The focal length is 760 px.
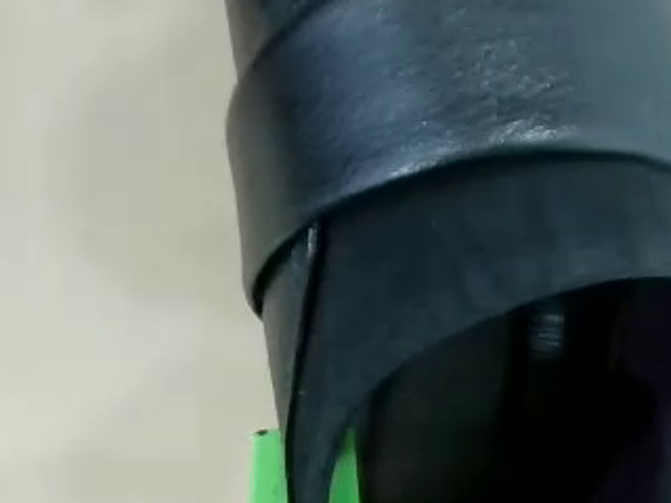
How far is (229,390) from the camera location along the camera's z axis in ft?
1.011

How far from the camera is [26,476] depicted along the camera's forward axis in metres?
0.318

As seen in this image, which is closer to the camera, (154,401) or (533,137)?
(533,137)

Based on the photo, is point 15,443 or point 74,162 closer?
point 74,162

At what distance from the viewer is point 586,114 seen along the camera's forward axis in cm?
9.2

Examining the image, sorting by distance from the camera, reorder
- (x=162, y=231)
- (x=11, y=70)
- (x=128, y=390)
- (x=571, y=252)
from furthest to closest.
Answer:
(x=128, y=390)
(x=162, y=231)
(x=11, y=70)
(x=571, y=252)

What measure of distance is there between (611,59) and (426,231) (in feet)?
0.114

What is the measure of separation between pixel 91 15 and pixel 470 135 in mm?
201

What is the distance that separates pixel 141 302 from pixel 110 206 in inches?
1.61

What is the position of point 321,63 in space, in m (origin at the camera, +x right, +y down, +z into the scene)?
(-0.002, -0.026, 0.103)

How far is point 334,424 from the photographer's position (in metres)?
0.099

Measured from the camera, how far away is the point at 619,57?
0.095m

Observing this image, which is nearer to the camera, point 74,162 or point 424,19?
point 424,19

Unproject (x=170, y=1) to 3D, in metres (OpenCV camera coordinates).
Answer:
(-0.056, -0.088, 0.251)

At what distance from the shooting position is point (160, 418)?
0.311m

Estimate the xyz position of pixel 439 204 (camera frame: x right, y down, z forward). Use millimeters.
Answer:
(13, -6, 93)

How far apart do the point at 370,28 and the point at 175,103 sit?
17.8cm

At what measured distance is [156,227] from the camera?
0.921 feet

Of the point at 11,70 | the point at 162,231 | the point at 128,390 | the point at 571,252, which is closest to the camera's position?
the point at 571,252

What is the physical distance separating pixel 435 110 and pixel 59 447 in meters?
0.278

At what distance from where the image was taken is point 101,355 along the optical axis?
0.298 metres

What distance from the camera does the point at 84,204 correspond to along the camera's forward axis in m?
0.275

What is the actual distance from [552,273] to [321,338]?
0.031 m
